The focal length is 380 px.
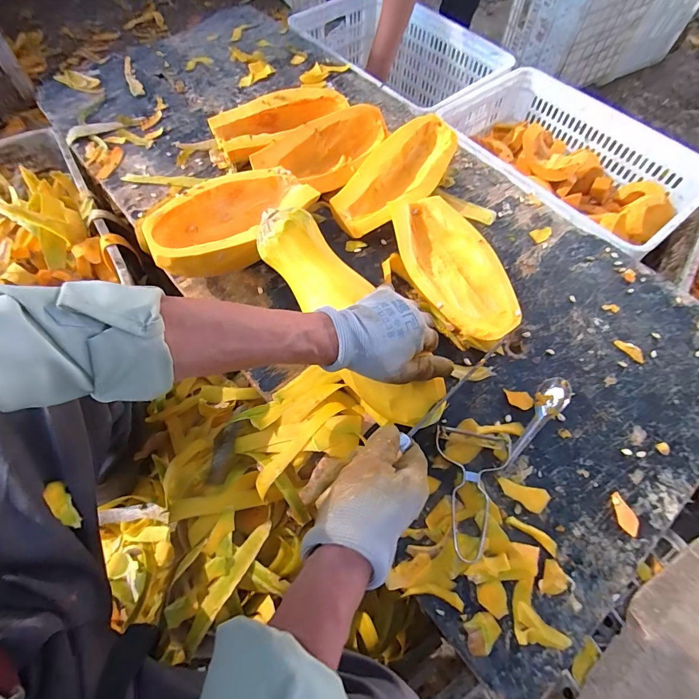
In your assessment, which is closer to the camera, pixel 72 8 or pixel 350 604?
pixel 350 604

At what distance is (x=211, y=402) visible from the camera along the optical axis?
0.698 m

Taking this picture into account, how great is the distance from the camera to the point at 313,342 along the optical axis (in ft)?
1.182

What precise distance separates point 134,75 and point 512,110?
90.7 centimetres

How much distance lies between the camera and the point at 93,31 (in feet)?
4.314

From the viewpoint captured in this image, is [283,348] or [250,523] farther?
[250,523]

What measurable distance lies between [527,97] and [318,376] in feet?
3.113

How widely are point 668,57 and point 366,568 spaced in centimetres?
208.6

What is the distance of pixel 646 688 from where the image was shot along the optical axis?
1.276 feet

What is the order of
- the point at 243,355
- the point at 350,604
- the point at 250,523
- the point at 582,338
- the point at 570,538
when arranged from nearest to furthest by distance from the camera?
1. the point at 350,604
2. the point at 243,355
3. the point at 570,538
4. the point at 250,523
5. the point at 582,338

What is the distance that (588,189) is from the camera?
2.863ft

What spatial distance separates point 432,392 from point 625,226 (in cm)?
67.4

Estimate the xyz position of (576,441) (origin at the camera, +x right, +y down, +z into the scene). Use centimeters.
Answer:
(29.3, 11.9, 49.2)

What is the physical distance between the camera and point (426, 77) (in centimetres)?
113.3

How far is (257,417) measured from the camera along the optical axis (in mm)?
496

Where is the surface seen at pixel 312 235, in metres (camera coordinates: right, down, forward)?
(-0.046, -0.142, 0.473)

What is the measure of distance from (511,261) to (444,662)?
575 millimetres

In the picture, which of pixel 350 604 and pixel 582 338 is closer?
pixel 350 604

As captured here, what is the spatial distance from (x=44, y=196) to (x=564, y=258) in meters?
0.907

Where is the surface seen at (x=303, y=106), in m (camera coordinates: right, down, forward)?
(-0.085, -0.454, 0.713)

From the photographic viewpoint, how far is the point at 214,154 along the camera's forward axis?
2.374 feet

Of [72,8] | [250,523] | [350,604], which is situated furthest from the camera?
[72,8]

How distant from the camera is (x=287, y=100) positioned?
700mm
